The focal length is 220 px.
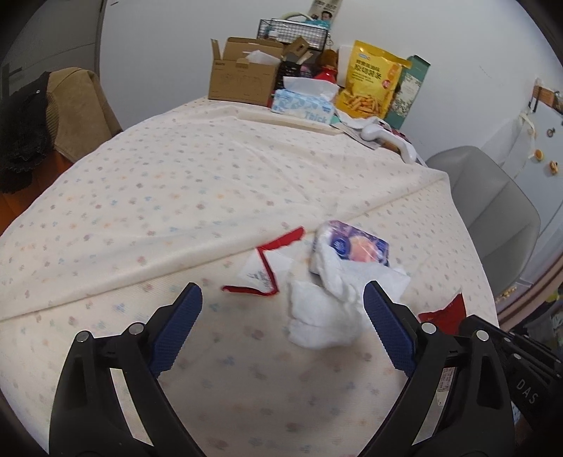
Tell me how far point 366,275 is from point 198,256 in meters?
0.13

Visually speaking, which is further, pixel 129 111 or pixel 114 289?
pixel 129 111

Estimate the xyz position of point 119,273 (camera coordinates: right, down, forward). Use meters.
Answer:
(-0.120, 0.036, 0.125)

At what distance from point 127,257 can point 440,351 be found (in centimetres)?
19.1

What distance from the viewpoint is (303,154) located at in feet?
1.05

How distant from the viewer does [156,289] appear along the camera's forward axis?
0.14 meters

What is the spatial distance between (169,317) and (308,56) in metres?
0.85

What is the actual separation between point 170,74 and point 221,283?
1181mm

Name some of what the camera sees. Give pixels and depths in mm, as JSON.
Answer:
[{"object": "torn wrapper", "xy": [262, 270], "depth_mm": 173}]

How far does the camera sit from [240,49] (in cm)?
42.5

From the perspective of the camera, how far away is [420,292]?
0.631 ft

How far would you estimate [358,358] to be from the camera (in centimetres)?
13.6

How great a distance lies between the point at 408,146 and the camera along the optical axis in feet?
1.47

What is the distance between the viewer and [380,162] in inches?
14.24

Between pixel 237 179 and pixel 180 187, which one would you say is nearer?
pixel 180 187

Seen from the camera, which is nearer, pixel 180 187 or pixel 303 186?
pixel 180 187

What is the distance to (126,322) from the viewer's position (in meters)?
0.11

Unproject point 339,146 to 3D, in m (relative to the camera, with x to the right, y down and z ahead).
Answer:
(0.114, -0.156, 0.397)
